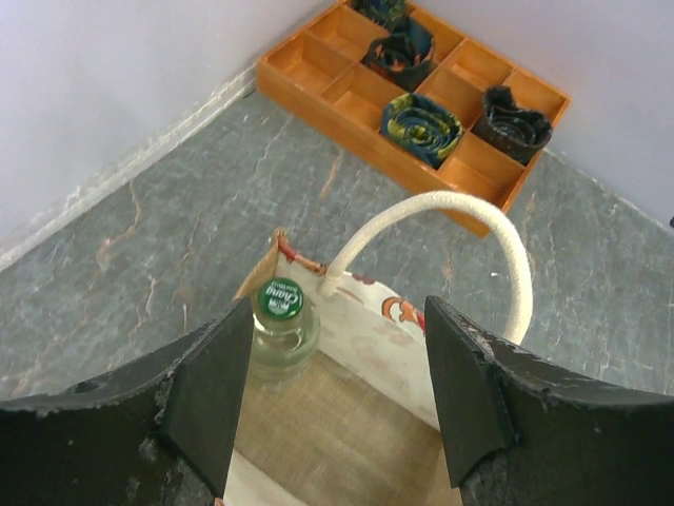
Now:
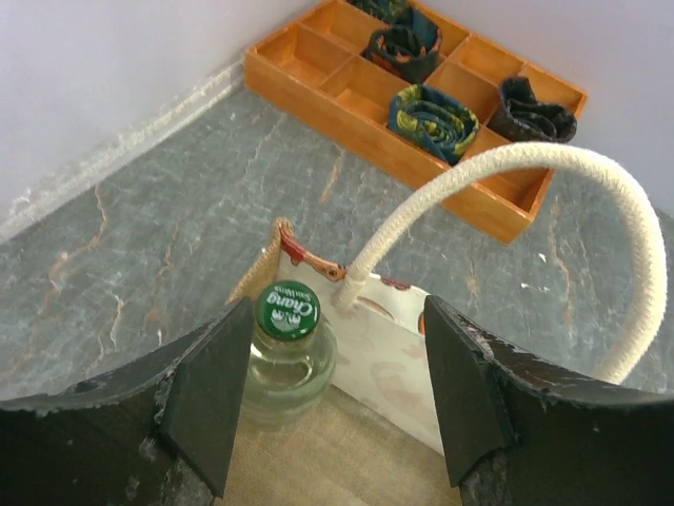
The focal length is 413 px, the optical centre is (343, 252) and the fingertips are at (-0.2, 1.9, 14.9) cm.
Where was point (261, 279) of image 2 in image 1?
[263, 274]
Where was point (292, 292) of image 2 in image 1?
[283, 286]
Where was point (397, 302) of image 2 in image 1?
[366, 292]
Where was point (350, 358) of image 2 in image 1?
[335, 333]
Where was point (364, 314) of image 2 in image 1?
[343, 300]
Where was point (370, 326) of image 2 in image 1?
[347, 309]
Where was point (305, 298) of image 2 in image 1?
[293, 291]
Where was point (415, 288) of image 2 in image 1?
[378, 283]
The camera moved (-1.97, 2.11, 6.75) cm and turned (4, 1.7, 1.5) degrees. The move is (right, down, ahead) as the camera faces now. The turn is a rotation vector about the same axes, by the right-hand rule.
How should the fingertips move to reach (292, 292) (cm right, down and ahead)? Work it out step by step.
Same point in image 1: (283, 286)
Lens distortion: small
Corrected for the turn = (283, 286) rotated by (-4, -1.7, -1.5) degrees = (271, 317)
Parallax in y = 317 − 292 = 25 px
Pixels from centre = 317 − 252 = 65 px
Depth = (focal length × move down − pixels from centre × move ahead) / parallax = (413 × 2.11 − 65 × 6.75) / 25 = (871.43 − 438.75) / 25 = 432.68 / 25 = 17.3 cm
Right of the camera = (x − centre x) × depth / focal length = (292 − 343) × 17.3 / 413 = -2.1 cm
Down from the camera = (y − centre y) × depth / focal length = (292 − 252) × 17.3 / 413 = 1.7 cm
From the fingertips = (right, down, depth) − fingertips = (-2.1, 1.7, 17.3) − (-0.2, 1.9, 14.9) = (-1.9, -0.2, 2.4) cm
Would closing now pinch that exact spot? no
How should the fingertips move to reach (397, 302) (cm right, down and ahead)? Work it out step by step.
Same point in image 1: (366, 292)
Lens distortion: small
Corrected for the turn = (366, 292) rotated by (-4, -1.7, -1.5) degrees = (355, 321)
Parallax in x = 355 − 397 = -42 px
Pixels from centre = 355 − 343 = 12 px
Depth = (focal length × move right − pixels from centre × move ahead) / parallax = (413 × (-1.97) − 12 × 6.75) / (-42) = (-813.61 − 81) / (-42) = -894.61 / (-42) = 21.3 cm
Right of the camera = (x − centre x) × depth / focal length = (397 − 343) × 21.3 / 413 = 2.8 cm
Down from the camera = (y − centre y) × depth / focal length = (302 − 252) × 21.3 / 413 = 2.6 cm
From the fingertips = (right, down, depth) − fingertips = (2.8, 2.6, 21.3) − (-0.2, 1.9, 14.9) = (3.0, 0.7, 6.4) cm
Would closing now pinch that exact spot? no
